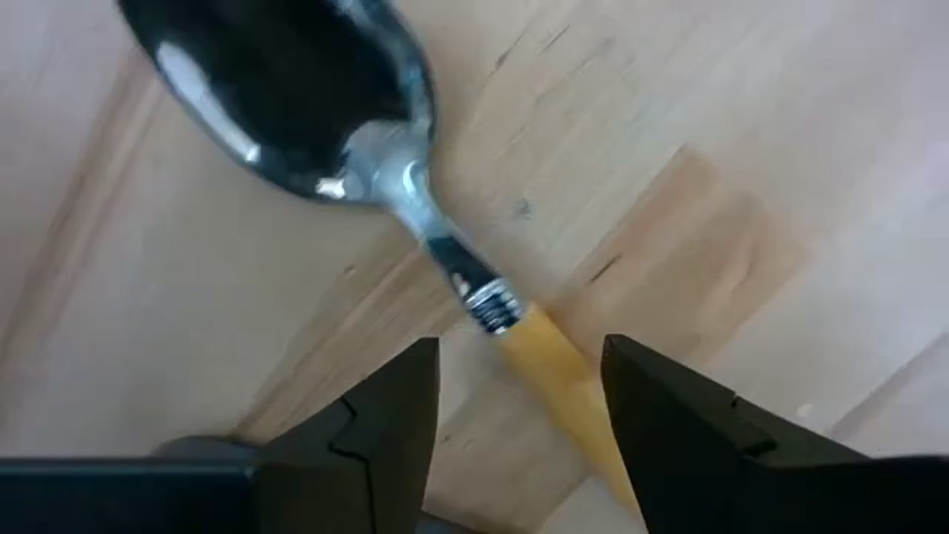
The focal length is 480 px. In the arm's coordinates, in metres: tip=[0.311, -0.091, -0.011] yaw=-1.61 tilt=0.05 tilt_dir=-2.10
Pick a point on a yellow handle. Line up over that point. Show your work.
Yellow handle: at (549, 362)
Going straight down, the gripper lands at: (523, 355)
Gap right in the image ≈ 0.005 m
Gap up in the image ≈ 0.000 m
Image right, in the arm's axes = (cos(yaw), sin(yaw)) = (cos(-1.61), sin(-1.61)) = (-0.039, -0.999)
Image up, in the arm's axes = (-sin(yaw), cos(yaw)) = (0.999, -0.039)
Move = gap right × image right + gap up × image up = 0.005 × (-0.039, -0.999) + 0.000 × (0.999, -0.039) = (0.000, -0.005) m
Goal = tip + move = (0.311, -0.091) + (0.000, -0.005) = (0.311, -0.096) m
Distance to move = √(0.000² + (-0.005)²) = 0.005 m
Lined up before the move (within 0.02 m)? 0.005 < 0.02, so yes
